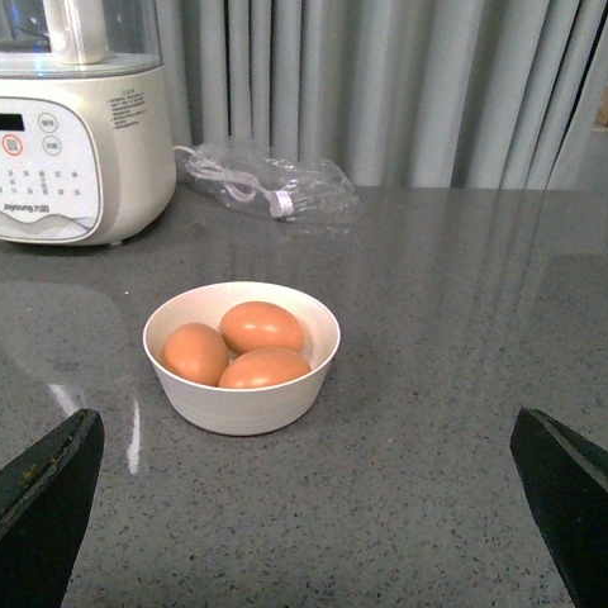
Prompt: If the robot must push one through a tight opening, which is the riskier choice, the bowl at (218, 411) or the egg at (269, 366)?
Response: the bowl

Prompt: If the bowl at (218, 411) were set centered on the egg at (269, 366), would some of the egg at (269, 366) still show around it when seen from above?
Response: no

